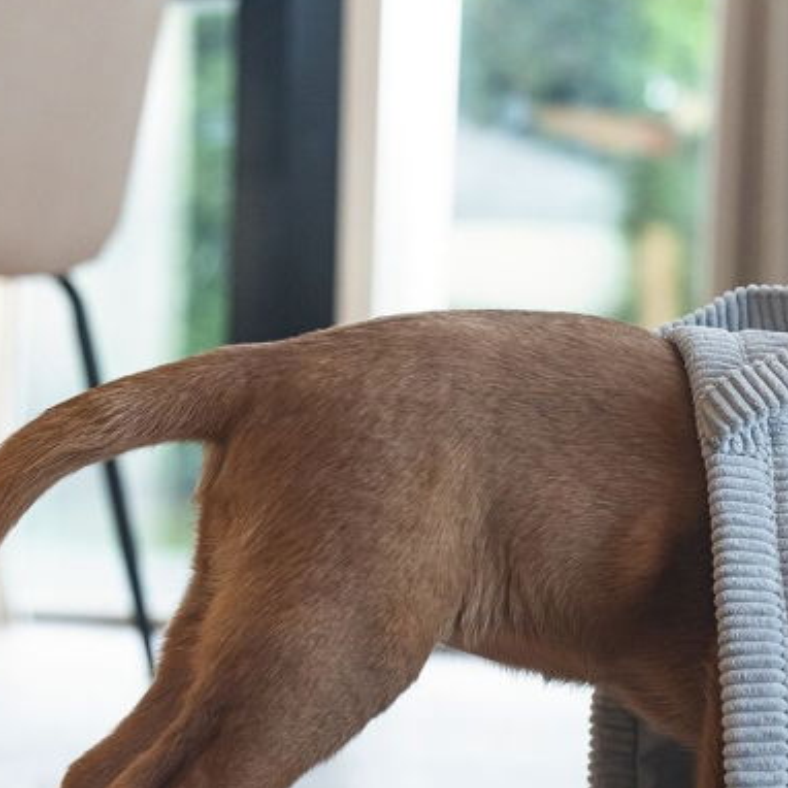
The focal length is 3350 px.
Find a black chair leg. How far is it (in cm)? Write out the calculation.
Pixel: (110, 473)
Endpoints: (64, 275), (151, 671)
Span in the image = √((151 − 64)² + (671 − 275)²) = 405 px
Real span ≈ 33.0 cm
Distance = focal length × real span ÷ span in the image = 3350 × 33.0 ÷ 405 = 273.0 cm
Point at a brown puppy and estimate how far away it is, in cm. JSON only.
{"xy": [353, 597], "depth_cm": 152.3}
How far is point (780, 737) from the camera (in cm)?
151.9
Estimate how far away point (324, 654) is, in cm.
151.6
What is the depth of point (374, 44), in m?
3.74
